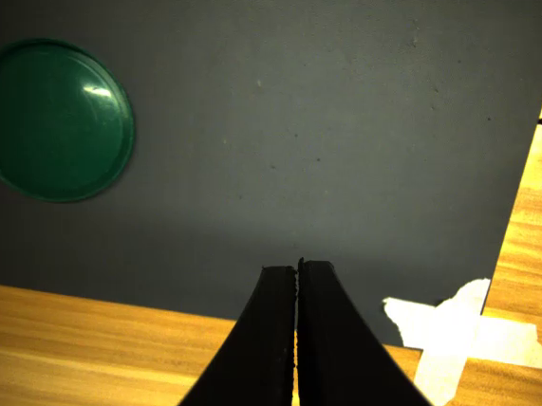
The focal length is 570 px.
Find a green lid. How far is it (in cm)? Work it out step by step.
Location: (55, 120)
Endpoints: (61, 42), (61, 201)
Size in the image = 201 - 42 = 159 px
Physical size: about 8.5 cm
Distance from the camera = focal length * physical size / size in the image = 570 * 8.5 / 159 = 30.5 cm
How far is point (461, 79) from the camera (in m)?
0.327
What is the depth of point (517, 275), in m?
0.350
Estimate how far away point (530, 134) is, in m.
0.333
